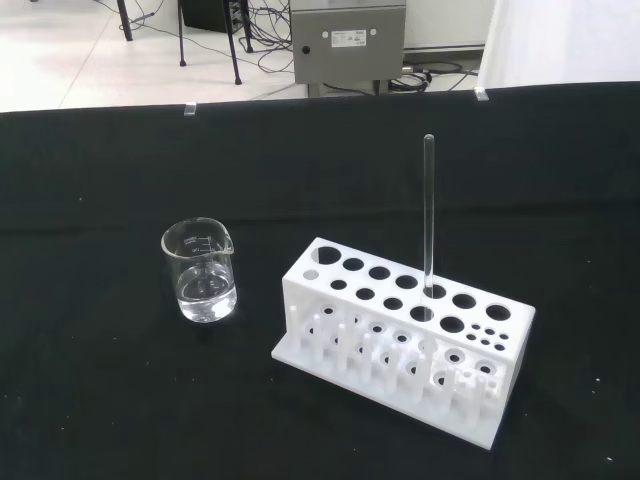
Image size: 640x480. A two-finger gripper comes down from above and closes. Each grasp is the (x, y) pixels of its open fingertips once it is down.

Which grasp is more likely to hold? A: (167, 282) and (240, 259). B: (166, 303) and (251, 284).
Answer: A

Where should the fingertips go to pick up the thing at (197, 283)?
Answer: [[155, 266], [240, 249]]

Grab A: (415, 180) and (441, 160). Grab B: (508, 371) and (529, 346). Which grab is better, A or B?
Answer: A

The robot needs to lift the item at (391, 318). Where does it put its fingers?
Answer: [[416, 174], [438, 164]]

